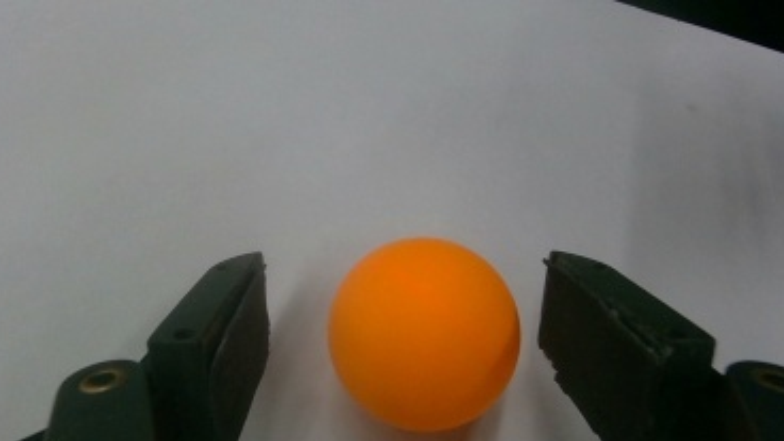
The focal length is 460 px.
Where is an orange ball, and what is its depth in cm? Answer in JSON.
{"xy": [425, 331], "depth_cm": 8.2}
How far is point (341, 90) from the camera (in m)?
0.182
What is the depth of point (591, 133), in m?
0.183
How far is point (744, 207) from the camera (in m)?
0.167
